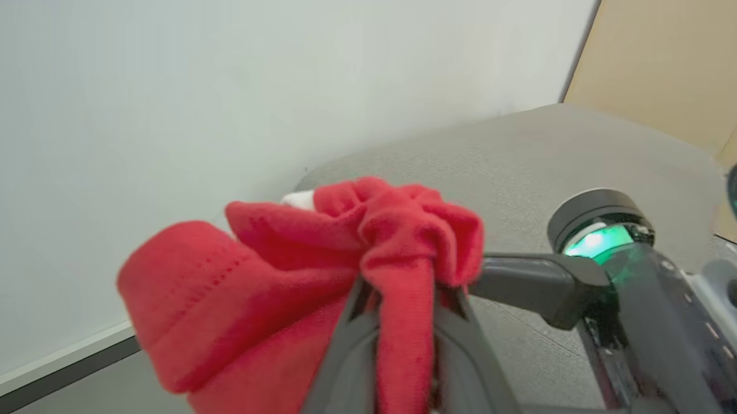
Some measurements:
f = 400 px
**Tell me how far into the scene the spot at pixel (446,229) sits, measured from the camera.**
About 93 mm

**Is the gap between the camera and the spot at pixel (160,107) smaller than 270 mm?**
No

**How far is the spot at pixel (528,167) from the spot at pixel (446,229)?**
About 688 mm

